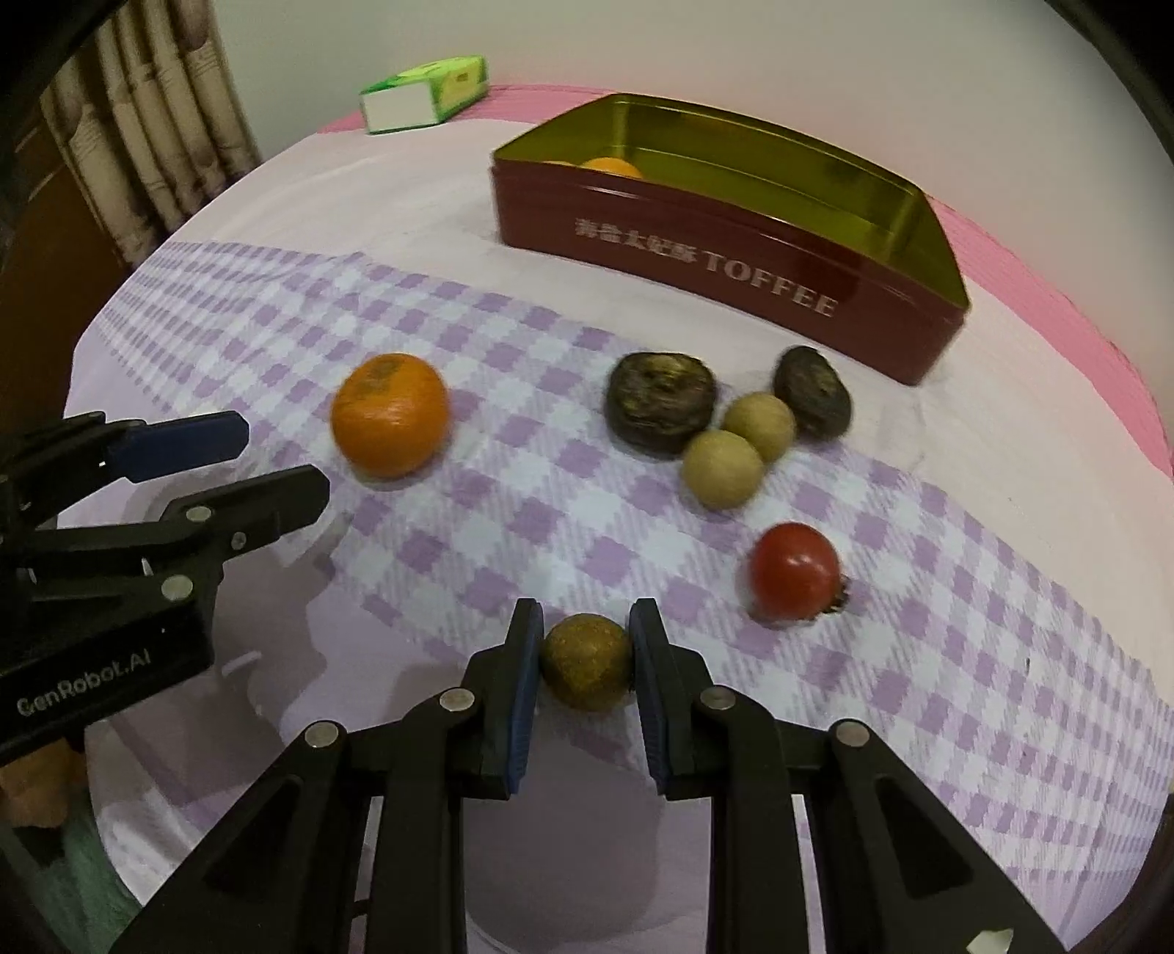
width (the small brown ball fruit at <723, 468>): 2.3cm
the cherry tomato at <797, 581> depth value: 11.2cm
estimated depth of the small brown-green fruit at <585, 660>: 10.1cm
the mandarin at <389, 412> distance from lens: 12.7cm
